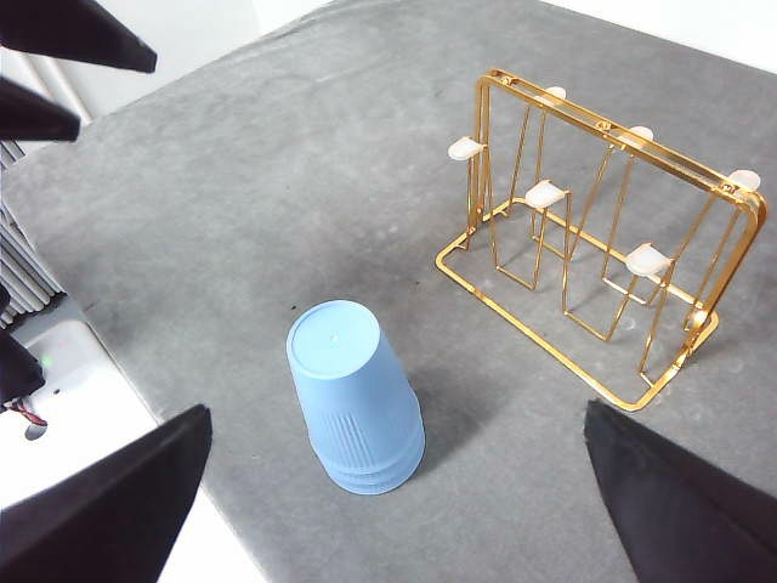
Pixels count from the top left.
Would lining up on the blue ribbed cup mean heading right?
no
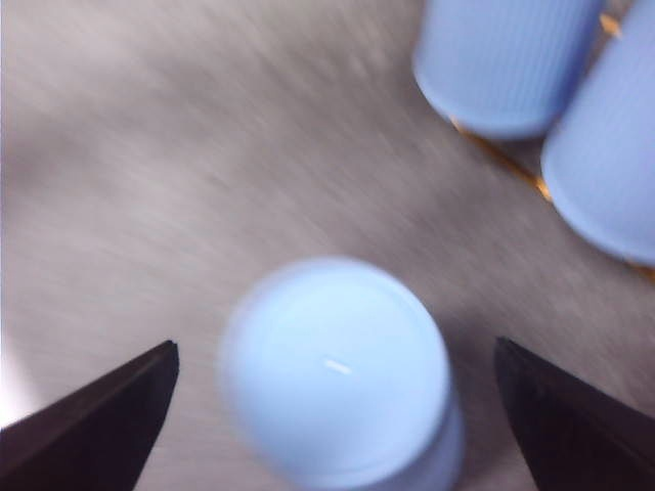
Would lining up on the blue ribbed cup at (498, 65) mean heading right?
yes
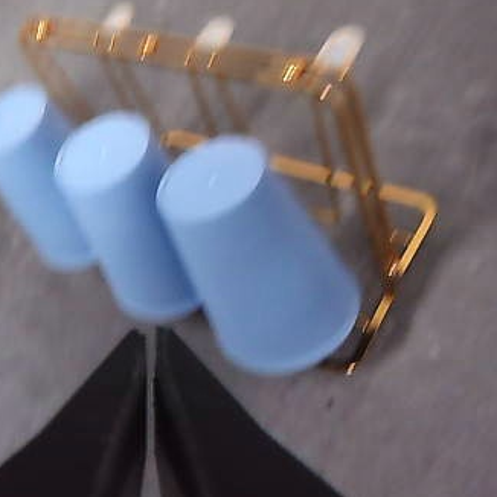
Would lining up on the holder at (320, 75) mean heading right?
yes
